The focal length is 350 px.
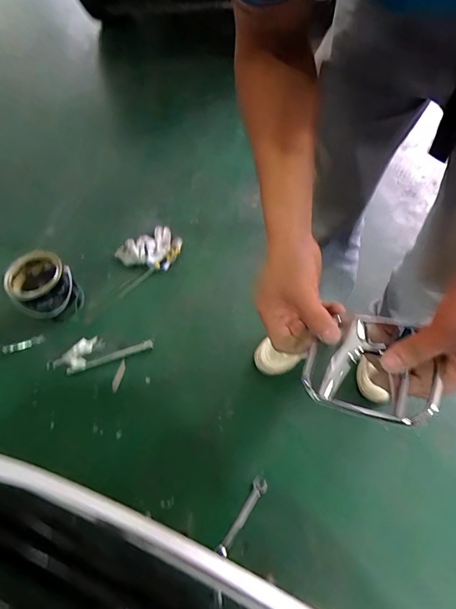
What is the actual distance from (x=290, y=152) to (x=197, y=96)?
145.5cm

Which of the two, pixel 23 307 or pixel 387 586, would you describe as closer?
pixel 387 586

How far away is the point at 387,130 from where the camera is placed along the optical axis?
1.762 ft

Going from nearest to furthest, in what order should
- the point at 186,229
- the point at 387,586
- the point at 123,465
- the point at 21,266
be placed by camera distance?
the point at 387,586 < the point at 123,465 < the point at 21,266 < the point at 186,229

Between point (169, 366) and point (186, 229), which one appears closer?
point (169, 366)

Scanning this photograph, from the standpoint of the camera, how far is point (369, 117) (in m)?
0.52

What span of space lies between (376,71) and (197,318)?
74.0 cm

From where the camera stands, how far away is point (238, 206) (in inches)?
48.57

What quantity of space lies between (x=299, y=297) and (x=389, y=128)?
0.36m

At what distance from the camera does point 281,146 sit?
1.261 ft

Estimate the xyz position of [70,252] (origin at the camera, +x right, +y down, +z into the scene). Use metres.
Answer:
(-0.525, -0.173, 1.170)

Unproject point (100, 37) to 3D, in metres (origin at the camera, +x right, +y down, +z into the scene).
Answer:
(-0.757, -1.576, 2.081)

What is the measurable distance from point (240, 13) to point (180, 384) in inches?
33.57

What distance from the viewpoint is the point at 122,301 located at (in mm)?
1080

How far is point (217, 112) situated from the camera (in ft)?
5.14

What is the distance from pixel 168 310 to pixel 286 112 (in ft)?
2.37

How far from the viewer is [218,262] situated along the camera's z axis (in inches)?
44.45

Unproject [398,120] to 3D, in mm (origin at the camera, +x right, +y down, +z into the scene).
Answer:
(257, -277, 530)

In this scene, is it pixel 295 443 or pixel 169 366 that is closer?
pixel 295 443

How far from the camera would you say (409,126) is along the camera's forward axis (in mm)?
542

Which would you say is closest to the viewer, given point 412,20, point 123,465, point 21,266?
point 412,20

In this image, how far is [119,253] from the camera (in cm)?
118.0

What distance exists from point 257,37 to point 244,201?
2.891ft
